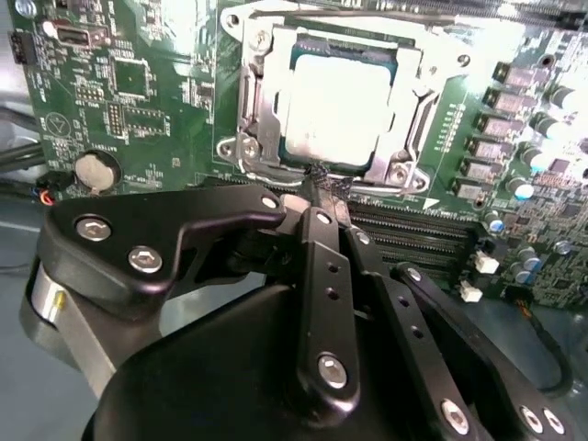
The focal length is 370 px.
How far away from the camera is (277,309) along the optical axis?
8.1 centimetres

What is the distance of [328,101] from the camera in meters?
0.152

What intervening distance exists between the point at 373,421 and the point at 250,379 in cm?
2.4

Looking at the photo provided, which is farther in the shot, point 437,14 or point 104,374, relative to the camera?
point 437,14

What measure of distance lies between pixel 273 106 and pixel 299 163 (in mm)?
29

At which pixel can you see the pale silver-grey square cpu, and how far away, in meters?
(338,112), 0.154 meters

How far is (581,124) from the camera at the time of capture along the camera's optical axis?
0.153 m

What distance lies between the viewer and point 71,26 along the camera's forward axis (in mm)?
141

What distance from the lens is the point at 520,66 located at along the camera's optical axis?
14.2 centimetres

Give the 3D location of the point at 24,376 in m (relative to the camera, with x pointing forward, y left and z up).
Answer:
(0.139, 0.103, -0.061)

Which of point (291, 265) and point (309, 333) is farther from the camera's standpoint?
point (291, 265)

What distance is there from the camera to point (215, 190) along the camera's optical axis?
0.342 feet

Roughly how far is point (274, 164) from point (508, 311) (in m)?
0.153

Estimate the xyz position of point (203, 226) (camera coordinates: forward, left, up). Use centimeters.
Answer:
(9.0, 2.2, -0.2)

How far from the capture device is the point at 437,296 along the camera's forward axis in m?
0.111

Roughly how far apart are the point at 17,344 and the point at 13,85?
0.129 meters

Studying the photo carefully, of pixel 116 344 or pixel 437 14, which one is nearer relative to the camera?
pixel 116 344

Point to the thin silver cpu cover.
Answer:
[253,102]

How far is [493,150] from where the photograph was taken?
156 millimetres
